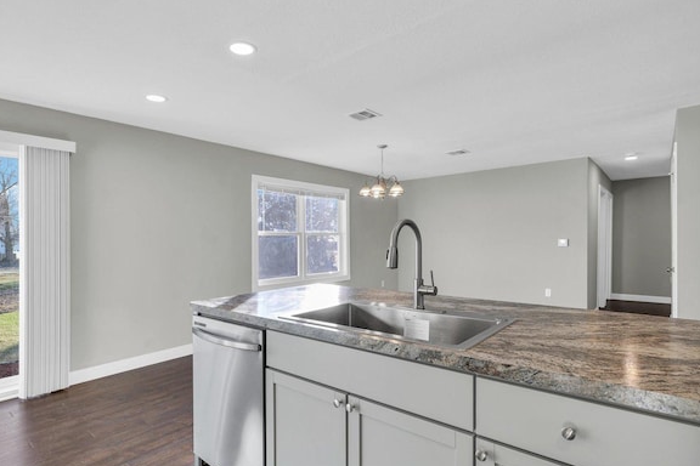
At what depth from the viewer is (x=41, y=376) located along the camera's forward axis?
10.3 feet

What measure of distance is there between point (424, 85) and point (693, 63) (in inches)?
67.1

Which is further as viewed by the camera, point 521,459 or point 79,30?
point 79,30

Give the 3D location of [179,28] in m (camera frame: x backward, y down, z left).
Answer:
(-2.04, -1.09, 0.91)

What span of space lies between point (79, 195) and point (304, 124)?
85.0 inches

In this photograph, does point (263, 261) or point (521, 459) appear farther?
point (263, 261)

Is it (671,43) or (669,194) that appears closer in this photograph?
(671,43)

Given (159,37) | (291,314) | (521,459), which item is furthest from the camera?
(159,37)

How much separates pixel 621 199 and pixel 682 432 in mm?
8742

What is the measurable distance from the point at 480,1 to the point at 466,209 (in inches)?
203

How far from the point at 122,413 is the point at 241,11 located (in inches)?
112

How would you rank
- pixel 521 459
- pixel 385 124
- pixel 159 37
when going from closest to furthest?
pixel 521 459
pixel 159 37
pixel 385 124

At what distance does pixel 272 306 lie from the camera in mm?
2005

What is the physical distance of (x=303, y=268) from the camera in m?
5.83

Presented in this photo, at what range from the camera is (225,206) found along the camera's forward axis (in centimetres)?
467

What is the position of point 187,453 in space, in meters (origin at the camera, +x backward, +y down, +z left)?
(-2.30, 1.32, 0.97)

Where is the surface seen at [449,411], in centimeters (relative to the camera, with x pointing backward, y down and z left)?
(-122, 55, -31)

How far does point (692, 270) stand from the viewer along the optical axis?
3338 mm

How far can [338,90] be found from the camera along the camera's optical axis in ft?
9.71

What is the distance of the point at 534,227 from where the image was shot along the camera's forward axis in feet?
20.0

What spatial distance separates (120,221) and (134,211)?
0.16 meters

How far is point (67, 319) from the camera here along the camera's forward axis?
10.8ft

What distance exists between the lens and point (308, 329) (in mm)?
1566
